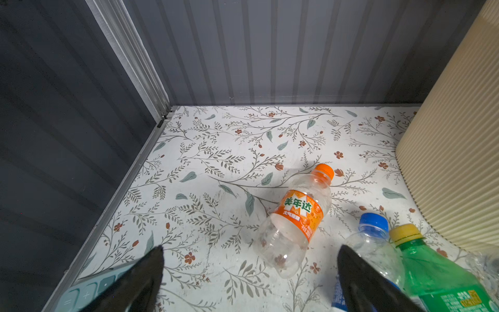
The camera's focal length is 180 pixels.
Input: How far to go forward till I'm level with the green bottle @ (440, 286)?
Output: 0.033 metres
Input: Is the green bottle @ (440, 286) rightward of where the gripper currently is? Yes or no?
Output: Yes
